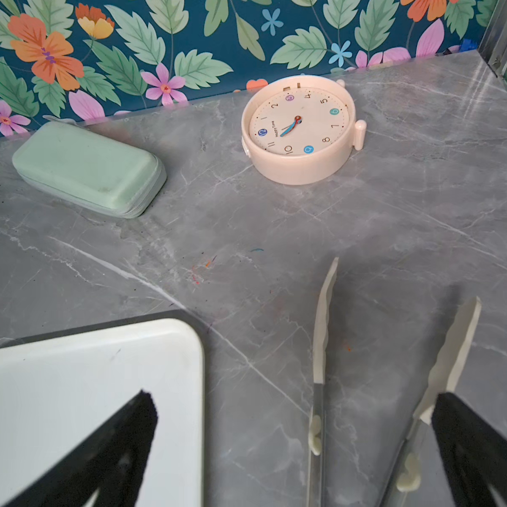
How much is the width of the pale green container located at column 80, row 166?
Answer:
The pale green container located at column 80, row 166: about 7.6 centimetres.
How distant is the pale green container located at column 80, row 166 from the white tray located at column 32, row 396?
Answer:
Estimated: 20.6 centimetres.
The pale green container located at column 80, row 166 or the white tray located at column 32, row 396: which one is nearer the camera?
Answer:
The white tray is nearer the lens.
